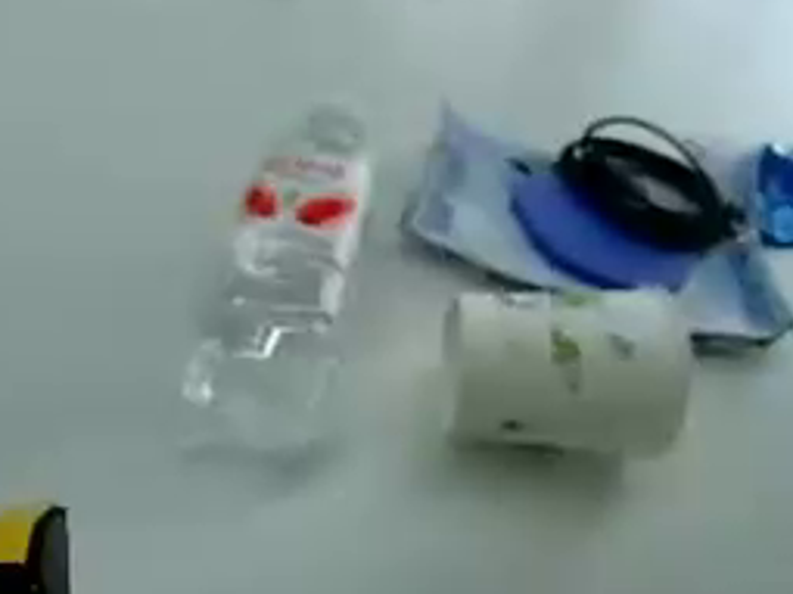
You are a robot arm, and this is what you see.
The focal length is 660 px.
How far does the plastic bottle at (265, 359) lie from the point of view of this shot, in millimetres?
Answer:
210mm
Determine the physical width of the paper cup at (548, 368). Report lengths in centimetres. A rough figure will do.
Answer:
5cm
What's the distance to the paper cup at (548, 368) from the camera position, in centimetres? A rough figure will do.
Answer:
22cm
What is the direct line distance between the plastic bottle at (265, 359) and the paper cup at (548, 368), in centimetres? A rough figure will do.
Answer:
9cm
